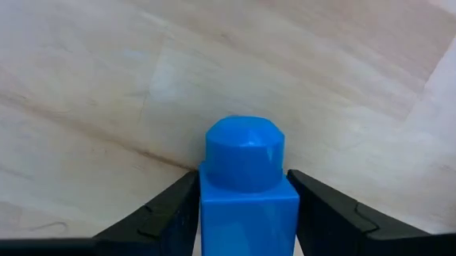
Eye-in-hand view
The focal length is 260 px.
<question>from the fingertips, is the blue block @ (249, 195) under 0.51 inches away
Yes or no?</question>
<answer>no</answer>
